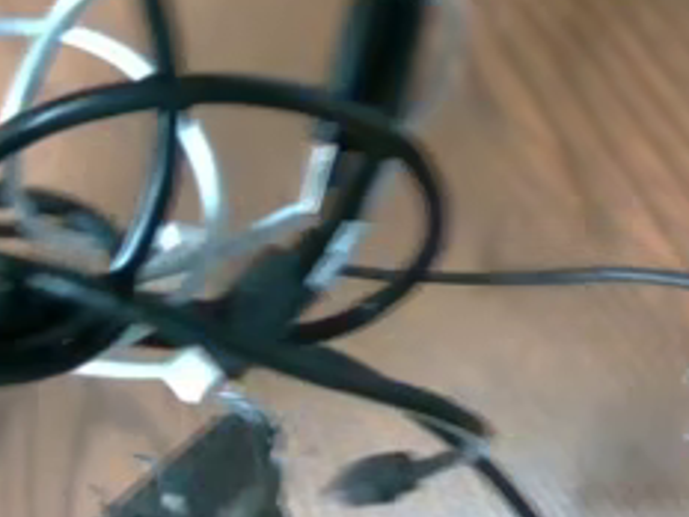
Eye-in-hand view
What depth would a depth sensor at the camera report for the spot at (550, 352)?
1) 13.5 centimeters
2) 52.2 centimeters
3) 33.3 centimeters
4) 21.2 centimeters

3

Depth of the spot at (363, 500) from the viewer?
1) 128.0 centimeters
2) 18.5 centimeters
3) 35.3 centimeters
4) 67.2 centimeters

3

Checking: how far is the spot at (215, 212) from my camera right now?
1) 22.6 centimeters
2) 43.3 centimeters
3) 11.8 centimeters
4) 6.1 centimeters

2

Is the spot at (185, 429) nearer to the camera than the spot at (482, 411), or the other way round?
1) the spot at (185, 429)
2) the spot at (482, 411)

2

